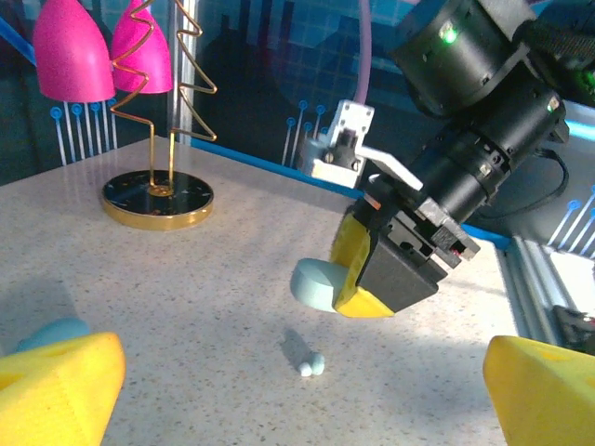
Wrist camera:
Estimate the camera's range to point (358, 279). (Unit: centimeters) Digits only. 24.0
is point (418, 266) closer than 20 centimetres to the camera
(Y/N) N
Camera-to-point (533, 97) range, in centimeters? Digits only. 22.9
